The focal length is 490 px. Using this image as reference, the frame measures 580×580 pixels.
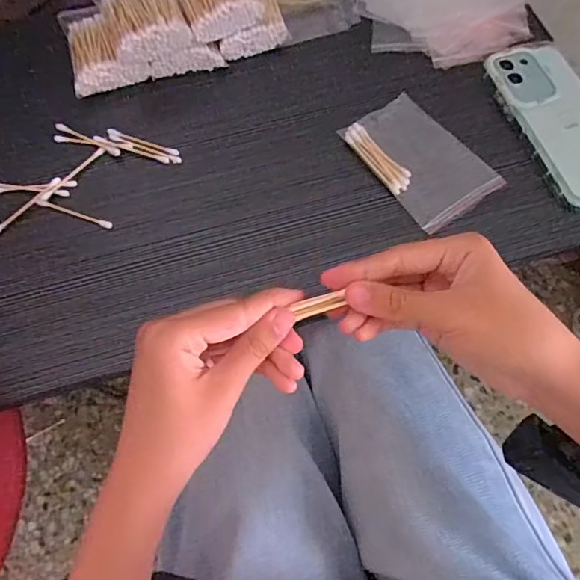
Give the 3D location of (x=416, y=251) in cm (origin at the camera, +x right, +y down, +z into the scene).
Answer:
(6.9, -2.1, 26.8)

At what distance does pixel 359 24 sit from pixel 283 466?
0.408 meters

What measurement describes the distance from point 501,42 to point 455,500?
0.402 meters

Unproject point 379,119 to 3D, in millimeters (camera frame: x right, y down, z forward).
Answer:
(78, -148, 428)

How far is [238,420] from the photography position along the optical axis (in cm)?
36.2

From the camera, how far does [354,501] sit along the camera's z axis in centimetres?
38.4

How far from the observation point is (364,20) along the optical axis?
1.546 feet

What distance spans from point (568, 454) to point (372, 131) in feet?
0.939

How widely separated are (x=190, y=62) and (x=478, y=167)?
272 millimetres

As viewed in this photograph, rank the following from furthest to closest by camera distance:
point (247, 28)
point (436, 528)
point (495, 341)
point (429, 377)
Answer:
point (247, 28)
point (429, 377)
point (436, 528)
point (495, 341)

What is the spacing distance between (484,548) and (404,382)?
12.3cm

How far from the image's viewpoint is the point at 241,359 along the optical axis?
26.0cm

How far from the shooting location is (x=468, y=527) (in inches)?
13.52

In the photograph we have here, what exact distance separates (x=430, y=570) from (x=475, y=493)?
0.062 meters

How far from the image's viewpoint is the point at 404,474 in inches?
13.97

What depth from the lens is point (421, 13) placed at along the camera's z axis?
0.465 m

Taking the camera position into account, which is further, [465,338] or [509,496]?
[509,496]

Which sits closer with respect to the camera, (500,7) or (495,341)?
(495,341)

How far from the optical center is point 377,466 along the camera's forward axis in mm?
363

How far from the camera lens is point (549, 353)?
24.0 cm

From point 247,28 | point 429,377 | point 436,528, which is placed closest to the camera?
point 436,528

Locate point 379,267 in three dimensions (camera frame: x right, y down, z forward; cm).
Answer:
(4.9, -1.3, 27.0)
